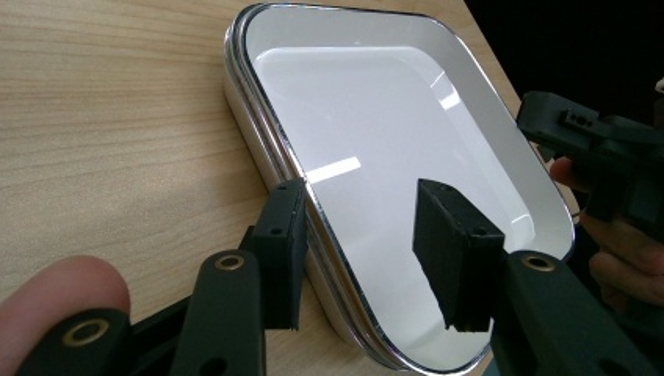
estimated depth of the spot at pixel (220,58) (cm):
14.6
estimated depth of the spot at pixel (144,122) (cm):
11.5
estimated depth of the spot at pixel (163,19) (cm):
13.5
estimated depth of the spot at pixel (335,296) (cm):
9.8
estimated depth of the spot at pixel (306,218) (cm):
9.5
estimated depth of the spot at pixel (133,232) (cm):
10.0
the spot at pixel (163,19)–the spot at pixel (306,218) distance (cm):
10.5
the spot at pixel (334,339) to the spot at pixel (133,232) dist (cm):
7.9
